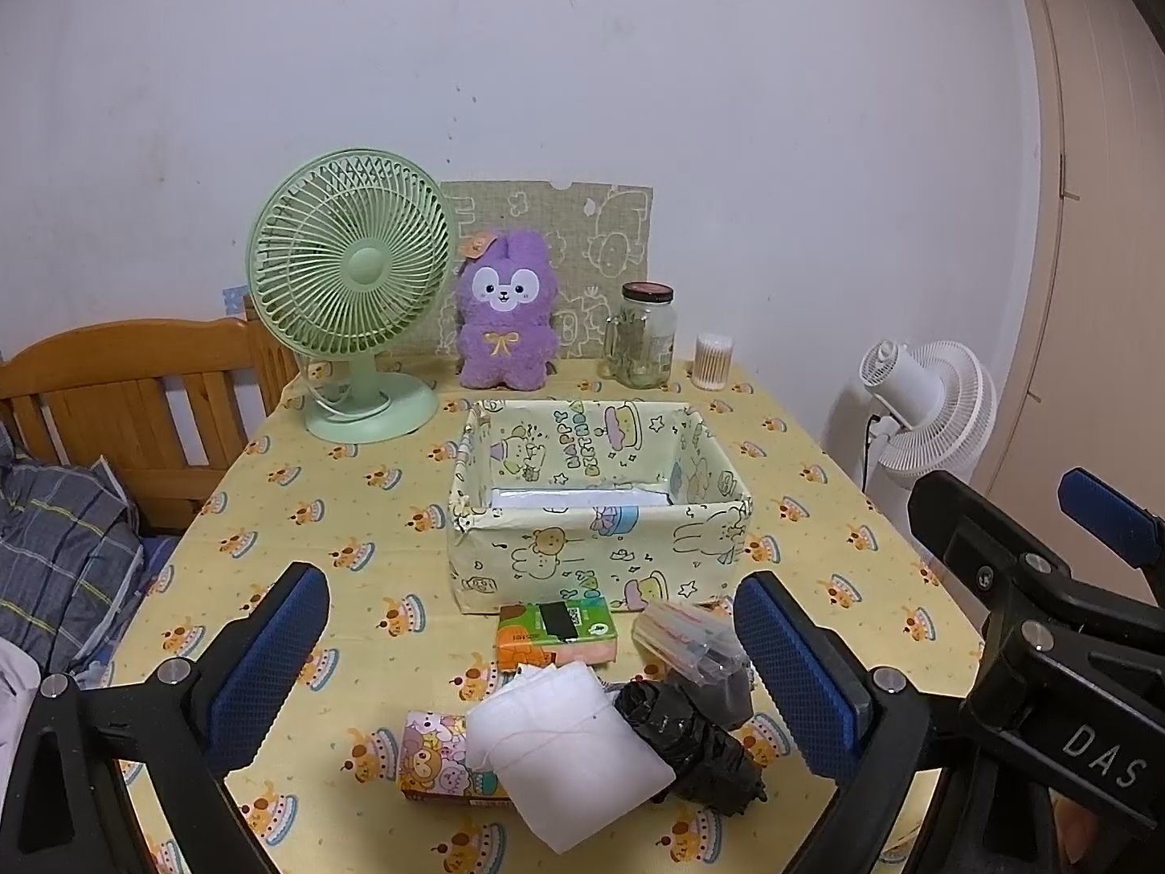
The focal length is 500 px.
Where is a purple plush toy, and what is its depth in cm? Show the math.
Location: (507, 290)
Opposite edges: (461, 311), (551, 309)
Size in the image = √((551 − 461)² + (311 − 309)²) = 90 px
Physical size ≈ 12.3 cm
Distance from the camera = focal length × physical size ÷ size in the image = 500 × 12.3 ÷ 90 = 68.3 cm
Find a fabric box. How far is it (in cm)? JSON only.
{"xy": [556, 453], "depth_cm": 43.5}
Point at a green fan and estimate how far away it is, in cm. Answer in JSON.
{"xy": [351, 247], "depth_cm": 41.0}
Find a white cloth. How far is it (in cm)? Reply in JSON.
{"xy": [570, 765], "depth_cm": 19.3}
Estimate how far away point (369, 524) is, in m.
0.42
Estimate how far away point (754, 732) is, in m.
0.24
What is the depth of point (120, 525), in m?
0.69
